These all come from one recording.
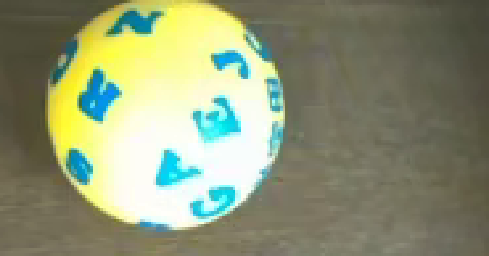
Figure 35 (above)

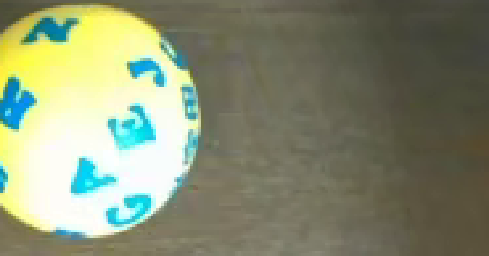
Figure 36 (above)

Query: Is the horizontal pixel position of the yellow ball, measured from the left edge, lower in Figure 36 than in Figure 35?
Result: yes
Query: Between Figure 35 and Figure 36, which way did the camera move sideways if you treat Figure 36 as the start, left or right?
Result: left
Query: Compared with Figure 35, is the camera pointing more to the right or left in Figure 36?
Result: right
